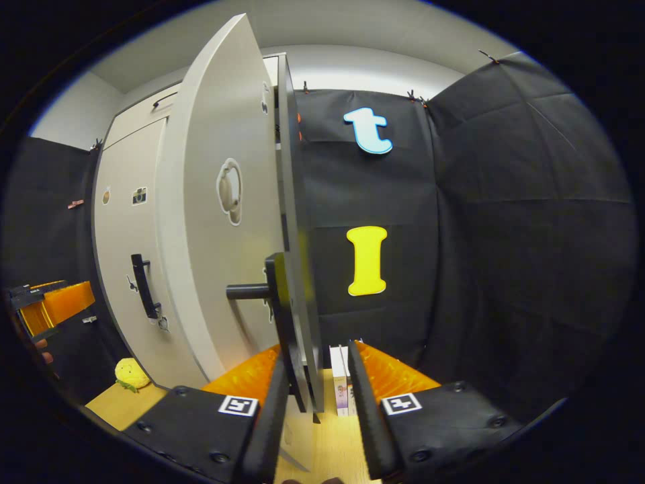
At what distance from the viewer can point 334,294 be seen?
0.947ft

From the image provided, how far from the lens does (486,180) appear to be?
192 millimetres

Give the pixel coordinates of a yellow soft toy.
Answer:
(130,372)

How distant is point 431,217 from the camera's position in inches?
11.54

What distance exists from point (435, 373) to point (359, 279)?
0.253 meters

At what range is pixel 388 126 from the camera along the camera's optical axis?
278 mm

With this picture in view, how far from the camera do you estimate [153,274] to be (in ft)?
0.362

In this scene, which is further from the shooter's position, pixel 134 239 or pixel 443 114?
pixel 443 114

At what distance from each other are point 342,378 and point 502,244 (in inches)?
8.76

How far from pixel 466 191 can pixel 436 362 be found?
1.030 feet

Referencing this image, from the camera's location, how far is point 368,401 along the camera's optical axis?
0.227 feet

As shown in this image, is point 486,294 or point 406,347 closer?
point 486,294

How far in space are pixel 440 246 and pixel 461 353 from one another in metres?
0.194

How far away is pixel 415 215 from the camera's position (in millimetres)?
291

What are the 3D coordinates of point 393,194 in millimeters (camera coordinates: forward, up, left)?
(285, 76, -100)

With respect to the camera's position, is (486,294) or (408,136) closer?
(486,294)

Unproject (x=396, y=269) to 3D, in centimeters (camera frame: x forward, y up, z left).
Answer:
(29.5, -4.5, -10.7)

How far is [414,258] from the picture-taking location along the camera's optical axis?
29.6 centimetres
